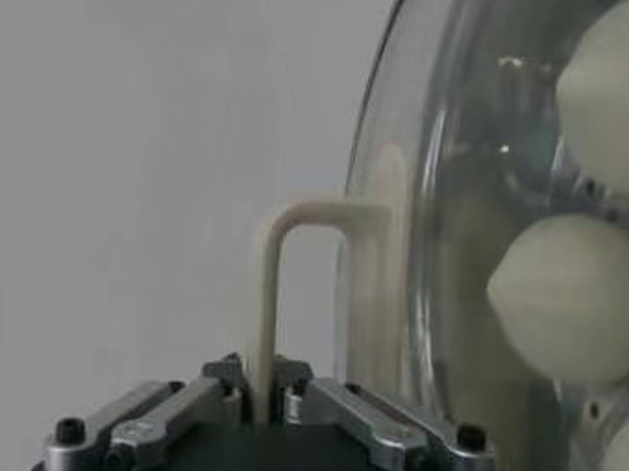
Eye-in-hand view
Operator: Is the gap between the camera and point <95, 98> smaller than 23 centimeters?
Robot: no
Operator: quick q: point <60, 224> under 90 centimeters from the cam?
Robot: yes
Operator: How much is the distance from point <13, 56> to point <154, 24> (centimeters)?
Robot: 11.2 centimeters
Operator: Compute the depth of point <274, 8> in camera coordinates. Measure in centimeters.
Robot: 47.9 centimeters
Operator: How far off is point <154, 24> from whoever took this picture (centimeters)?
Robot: 46.0 centimeters
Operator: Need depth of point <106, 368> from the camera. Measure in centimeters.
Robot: 47.0 centimeters
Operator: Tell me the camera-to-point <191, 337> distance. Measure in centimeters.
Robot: 48.3 centimeters
